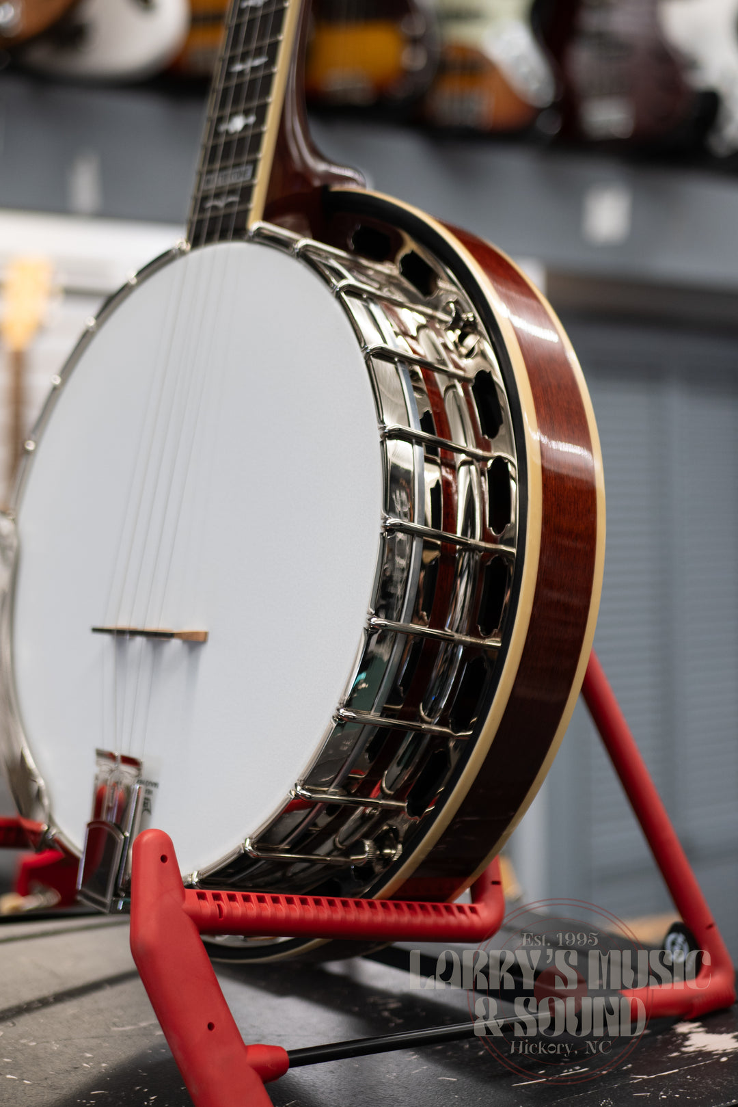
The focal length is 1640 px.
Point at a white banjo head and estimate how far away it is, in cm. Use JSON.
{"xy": [198, 543], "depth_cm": 71.5}
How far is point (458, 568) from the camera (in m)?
0.671
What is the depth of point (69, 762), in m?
0.747
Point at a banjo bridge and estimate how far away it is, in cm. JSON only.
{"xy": [153, 633], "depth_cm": 71.0}
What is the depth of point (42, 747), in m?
0.766
